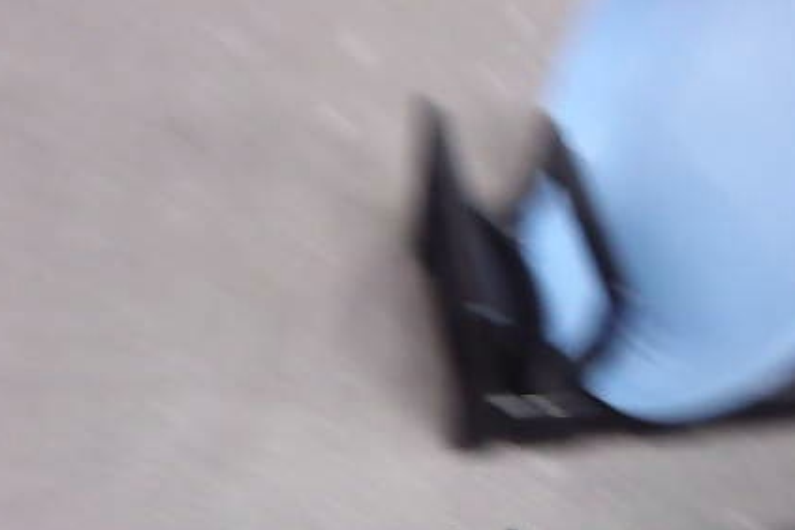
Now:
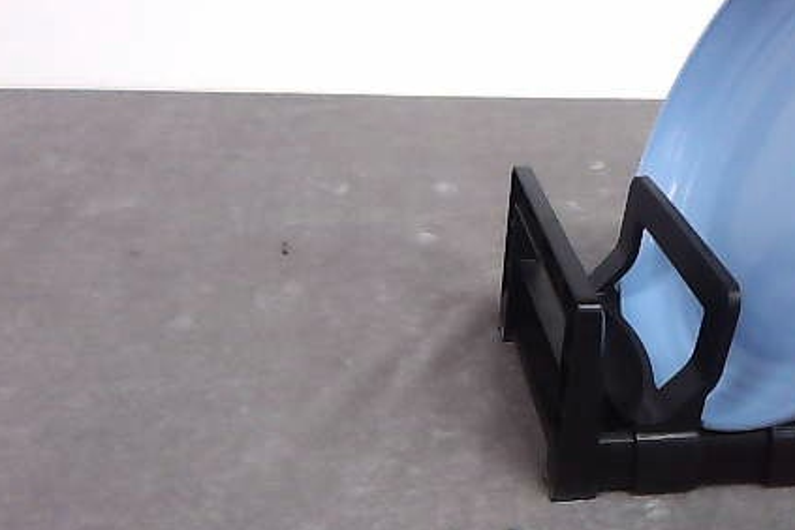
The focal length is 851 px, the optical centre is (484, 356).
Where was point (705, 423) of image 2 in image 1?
[594, 393]
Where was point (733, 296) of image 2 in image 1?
[628, 296]
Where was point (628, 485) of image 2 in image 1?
[522, 439]
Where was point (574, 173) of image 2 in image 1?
[498, 33]
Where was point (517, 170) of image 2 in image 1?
[433, 104]
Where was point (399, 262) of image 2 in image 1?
[311, 156]
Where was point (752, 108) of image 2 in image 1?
[675, 50]
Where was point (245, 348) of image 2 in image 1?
[155, 271]
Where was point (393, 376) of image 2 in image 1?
[306, 309]
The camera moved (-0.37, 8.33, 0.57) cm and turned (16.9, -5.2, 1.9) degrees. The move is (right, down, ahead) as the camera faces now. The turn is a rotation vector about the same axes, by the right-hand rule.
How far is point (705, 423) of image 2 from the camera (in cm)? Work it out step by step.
Match in image 1: (594, 393)
Lens distortion: small
Corrected for the turn = (594, 393) rotated by (-16.9, 5.2, -1.9) degrees = (689, 653)
Shift in y = 653 − 423 = 230 px
Pixels from centre = 653 − 356 = 297 px
Depth = (focal length × move down − pixels from centre × move ahead) ÷ shift = (851 × 8.33 − 297 × 0.57) ÷ 230 = (7088.83 − 169.29) ÷ 230 = 6919.54 ÷ 230 = 30.1 cm
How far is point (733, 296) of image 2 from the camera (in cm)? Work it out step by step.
Match in image 1: (628, 296)
Lens distortion: small
Corrected for the turn = (628, 296) rotated by (-16.9, 5.2, -1.9) degrees = (716, 546)
Shift in y = 546 − 296 = 250 px
Pixels from centre = 546 − 356 = 190 px
Depth = (focal length × move down − pixels from centre × move ahead) ÷ shift = (851 × 8.33 − 190 × 0.57) ÷ 250 = (7088.83 − 108.3) ÷ 250 = 6980.53 ÷ 250 = 27.9 cm
